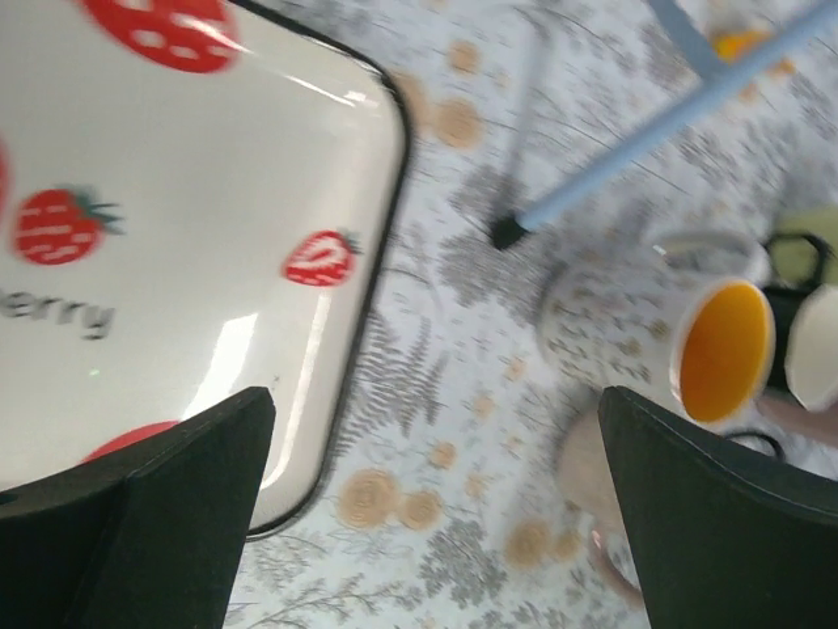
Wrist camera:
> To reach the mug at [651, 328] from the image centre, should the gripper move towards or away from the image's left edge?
away from
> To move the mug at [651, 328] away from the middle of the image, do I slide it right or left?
right
